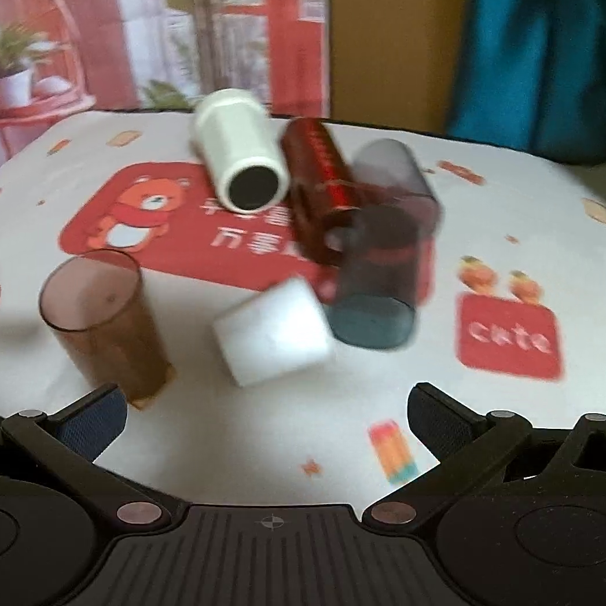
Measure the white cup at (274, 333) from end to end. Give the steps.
Physical size ≈ 6.8 cm
Edges: (221, 354), (324, 314)
Apparent size = √((324 - 221)² + (354 - 314)²) = 110 px
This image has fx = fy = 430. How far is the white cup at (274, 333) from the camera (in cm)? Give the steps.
Distance from the camera = focal length · physical size / apparent size = 430 · 6.8 / 110 = 26.6 cm
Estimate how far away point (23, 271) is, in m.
0.40
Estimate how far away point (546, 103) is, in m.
0.43
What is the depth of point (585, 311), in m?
0.31
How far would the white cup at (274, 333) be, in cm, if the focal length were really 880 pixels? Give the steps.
Distance from the camera = focal length · physical size / apparent size = 880 · 6.8 / 110 = 54.4 cm
